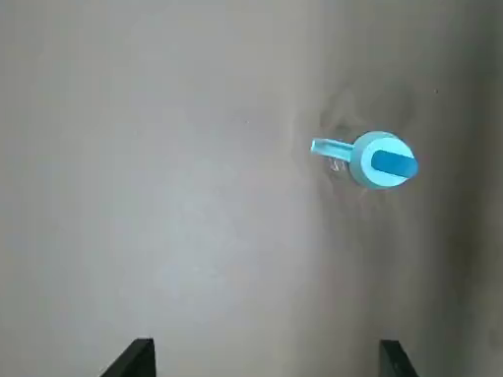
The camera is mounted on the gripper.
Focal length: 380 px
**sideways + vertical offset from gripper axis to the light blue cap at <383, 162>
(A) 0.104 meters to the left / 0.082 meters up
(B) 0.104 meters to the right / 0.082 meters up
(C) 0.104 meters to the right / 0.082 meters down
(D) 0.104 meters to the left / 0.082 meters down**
(B)

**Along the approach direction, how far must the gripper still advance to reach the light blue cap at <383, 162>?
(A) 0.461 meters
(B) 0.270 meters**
(B)

